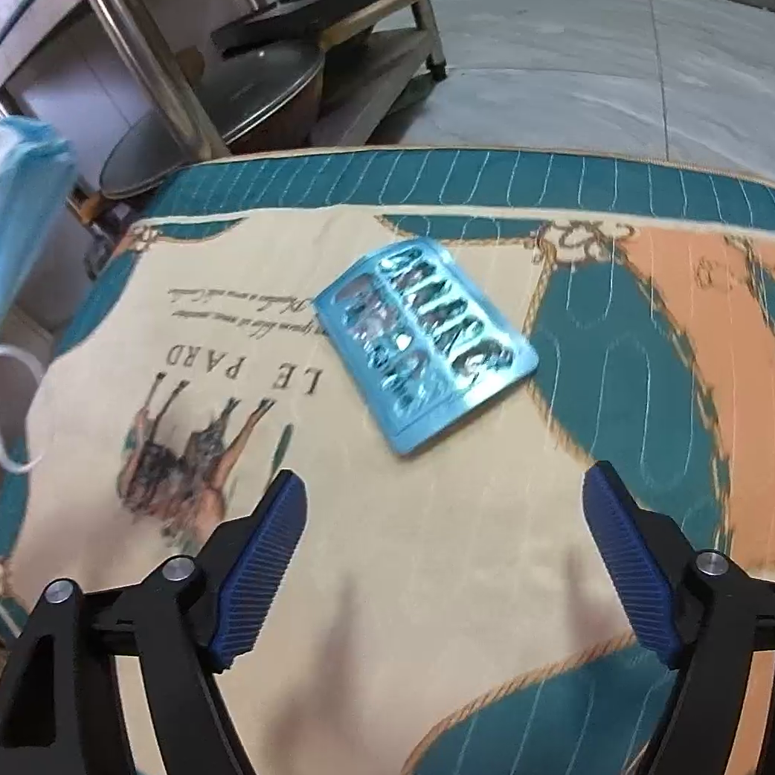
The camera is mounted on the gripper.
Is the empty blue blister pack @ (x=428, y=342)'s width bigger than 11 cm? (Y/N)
N

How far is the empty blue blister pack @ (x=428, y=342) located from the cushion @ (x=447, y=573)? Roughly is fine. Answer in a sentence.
In the real scene, the empty blue blister pack @ (x=428, y=342) and the cushion @ (x=447, y=573) are separated by 9 cm, point to point.

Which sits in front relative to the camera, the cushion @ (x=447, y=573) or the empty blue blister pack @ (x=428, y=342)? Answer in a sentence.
The cushion @ (x=447, y=573) and the empty blue blister pack @ (x=428, y=342) differ in depth, and the closer of them is the cushion.

